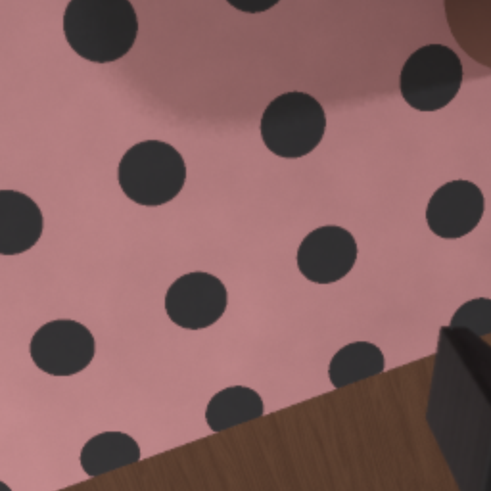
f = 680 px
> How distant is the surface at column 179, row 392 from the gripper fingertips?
Distance is 14.5 cm.
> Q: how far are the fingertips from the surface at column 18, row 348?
Looks like 14.0 cm.
